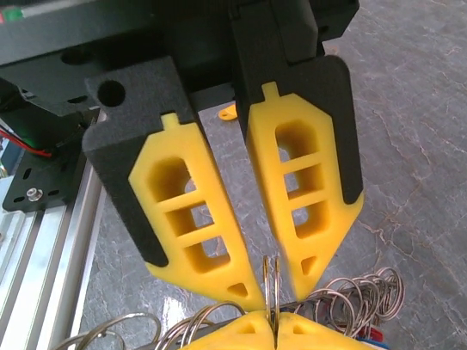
**Working left-to-right across the frame, which of the aluminium rail at (42, 258) and the yellow-orange key at (228, 112) gets handled last, the aluminium rail at (42, 258) or the yellow-orange key at (228, 112)?**
The yellow-orange key.

**Sliding the camera sideways to get the aluminium rail at (42, 258) out of the shot quickest, which way should it move, right or left?**
Right.

**Starting a slow downward pan at the top of the picture, which would a viewer see before the other: the aluminium rail at (42, 258) or the yellow-orange key at (228, 112)?**
The yellow-orange key.

